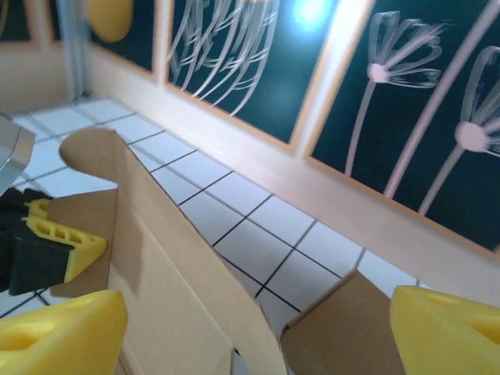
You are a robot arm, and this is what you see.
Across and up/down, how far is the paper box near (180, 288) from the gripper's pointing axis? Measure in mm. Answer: left by 47 millimetres, down by 71 millimetres
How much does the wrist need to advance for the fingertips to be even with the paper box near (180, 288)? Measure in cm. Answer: 7.9 centimetres
